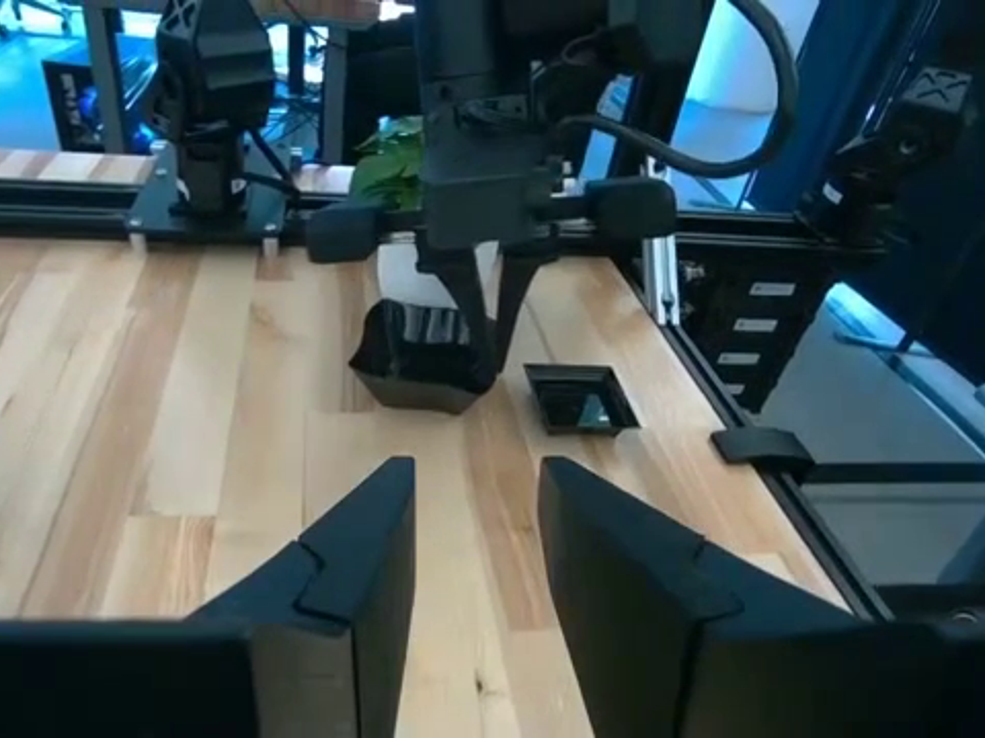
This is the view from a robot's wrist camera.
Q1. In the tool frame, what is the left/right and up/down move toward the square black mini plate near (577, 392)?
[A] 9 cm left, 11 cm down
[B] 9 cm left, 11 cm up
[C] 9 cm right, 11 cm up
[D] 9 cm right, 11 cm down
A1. D

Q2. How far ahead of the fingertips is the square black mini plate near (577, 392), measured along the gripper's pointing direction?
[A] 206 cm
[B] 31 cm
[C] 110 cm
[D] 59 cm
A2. B

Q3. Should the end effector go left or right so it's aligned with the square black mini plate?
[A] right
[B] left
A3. A

